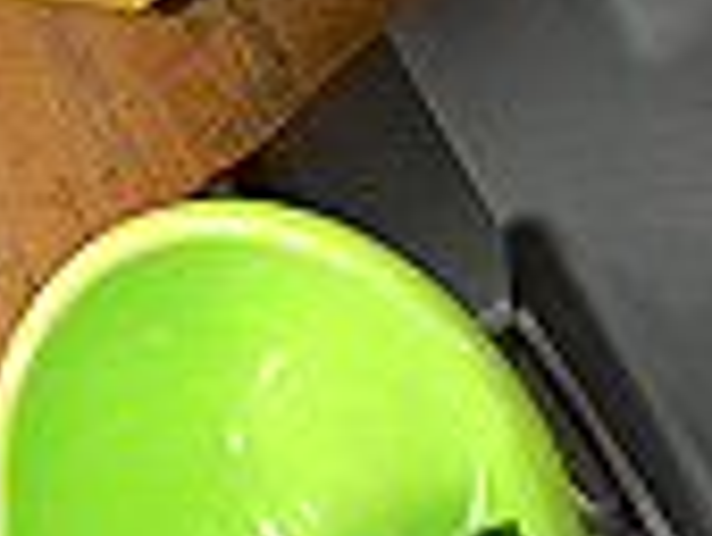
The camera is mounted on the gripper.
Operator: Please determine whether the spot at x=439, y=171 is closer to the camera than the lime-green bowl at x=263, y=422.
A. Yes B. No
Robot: B. No
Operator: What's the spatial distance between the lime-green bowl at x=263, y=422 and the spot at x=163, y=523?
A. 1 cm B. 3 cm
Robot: B. 3 cm
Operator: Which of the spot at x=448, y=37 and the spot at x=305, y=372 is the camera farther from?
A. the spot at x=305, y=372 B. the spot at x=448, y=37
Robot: B. the spot at x=448, y=37
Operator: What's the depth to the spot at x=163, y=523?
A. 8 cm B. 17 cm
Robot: B. 17 cm
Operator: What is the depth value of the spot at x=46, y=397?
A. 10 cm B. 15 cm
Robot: B. 15 cm
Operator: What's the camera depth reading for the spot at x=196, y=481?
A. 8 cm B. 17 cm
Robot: B. 17 cm
